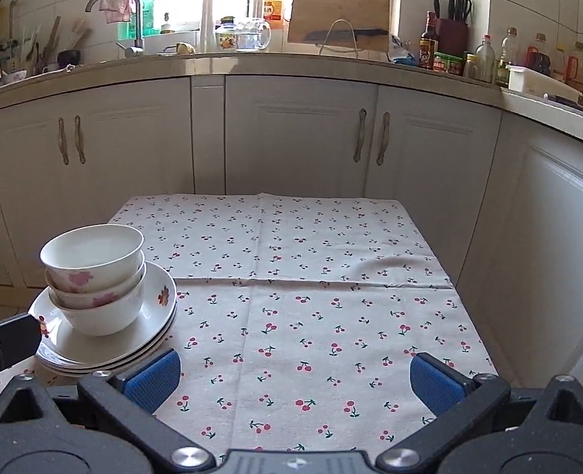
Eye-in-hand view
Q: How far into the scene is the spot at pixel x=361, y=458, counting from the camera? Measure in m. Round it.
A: about 0.05 m
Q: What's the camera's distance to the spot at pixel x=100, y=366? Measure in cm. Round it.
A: about 27 cm
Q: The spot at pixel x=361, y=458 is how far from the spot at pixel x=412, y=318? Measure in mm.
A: about 380 mm
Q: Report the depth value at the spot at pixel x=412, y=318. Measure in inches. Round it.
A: about 16 in
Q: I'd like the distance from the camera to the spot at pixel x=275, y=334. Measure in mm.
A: about 376 mm
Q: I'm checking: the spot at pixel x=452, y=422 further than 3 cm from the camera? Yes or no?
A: yes
